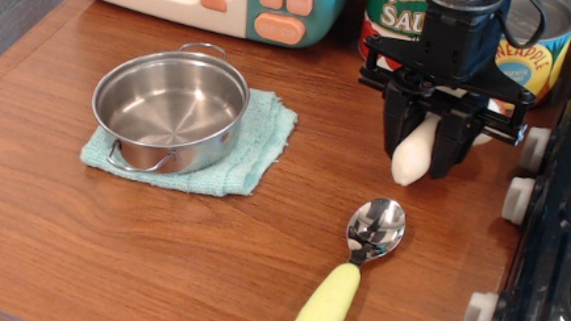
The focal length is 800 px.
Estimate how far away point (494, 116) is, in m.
0.44
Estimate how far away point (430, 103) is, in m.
0.46
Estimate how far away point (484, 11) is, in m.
0.40
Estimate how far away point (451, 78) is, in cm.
43.3
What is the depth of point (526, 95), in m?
0.42
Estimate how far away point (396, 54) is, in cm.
45.2
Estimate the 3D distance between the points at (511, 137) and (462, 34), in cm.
6.3
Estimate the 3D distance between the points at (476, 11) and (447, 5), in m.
0.01
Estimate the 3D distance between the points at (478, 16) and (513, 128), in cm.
6.4
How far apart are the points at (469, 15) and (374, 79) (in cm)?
7.9
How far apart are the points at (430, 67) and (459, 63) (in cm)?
1.8
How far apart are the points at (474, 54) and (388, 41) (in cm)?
5.4
